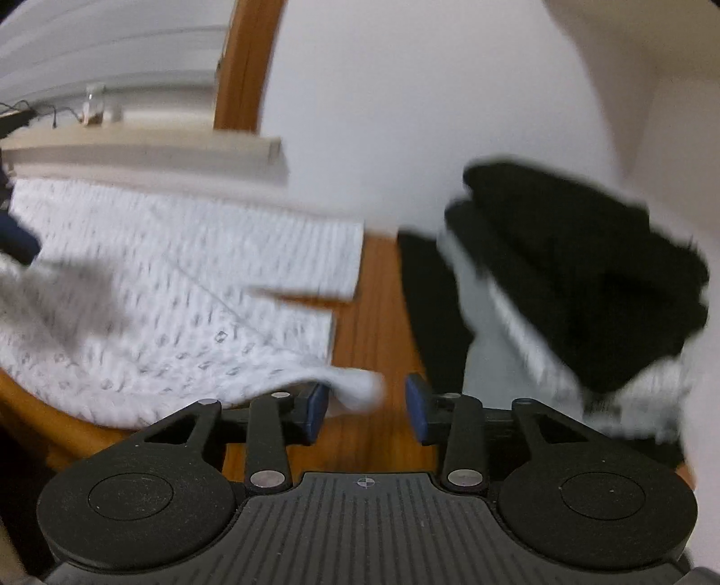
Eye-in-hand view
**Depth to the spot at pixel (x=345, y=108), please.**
roughly 424 millimeters

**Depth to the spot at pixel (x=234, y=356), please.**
roughly 239 millimeters

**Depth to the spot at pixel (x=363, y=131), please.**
roughly 442 millimeters

